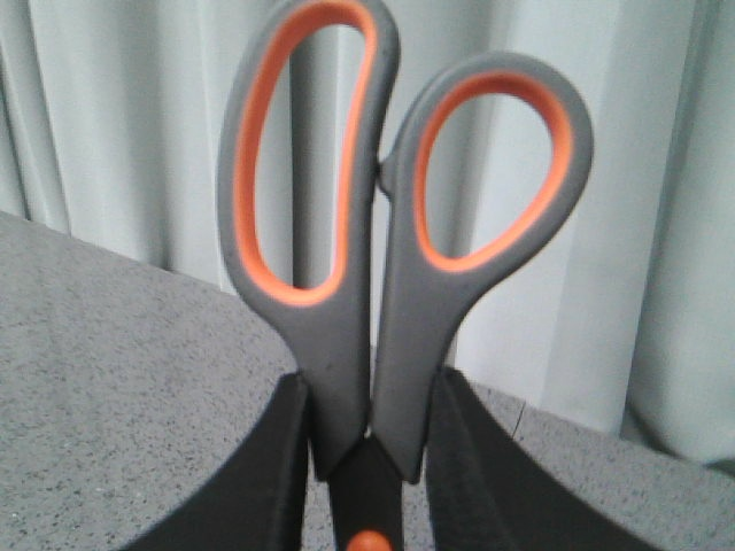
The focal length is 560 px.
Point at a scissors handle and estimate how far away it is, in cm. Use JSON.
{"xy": [323, 321], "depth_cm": 11.2}
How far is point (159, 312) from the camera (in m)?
0.49
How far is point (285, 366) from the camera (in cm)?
44.5
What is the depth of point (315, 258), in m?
0.51
